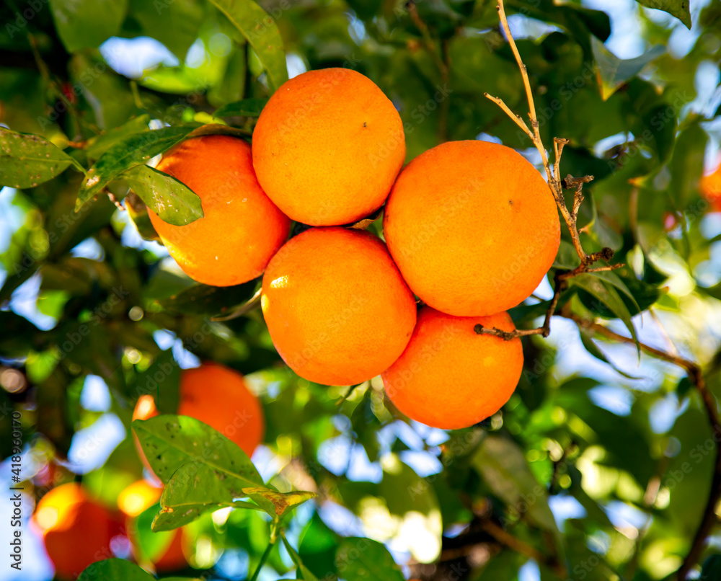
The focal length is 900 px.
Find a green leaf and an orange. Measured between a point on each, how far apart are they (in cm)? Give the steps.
Green leaf: at (191, 448), depth ≈ 43.0 cm
Orange: at (472, 228), depth ≈ 37.2 cm
Difference across the image ≈ 16.3 cm
Depth difference = 43.0 − 37.2 = 5.8 cm
Distance = √(difference across the image² + depth difference²) = √(16.3² + 5.8²) = 17.3 cm
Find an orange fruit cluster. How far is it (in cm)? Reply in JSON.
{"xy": [349, 270], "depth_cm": 38.6}
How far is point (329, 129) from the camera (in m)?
0.39
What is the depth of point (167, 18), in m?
0.56
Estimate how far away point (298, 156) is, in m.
0.38
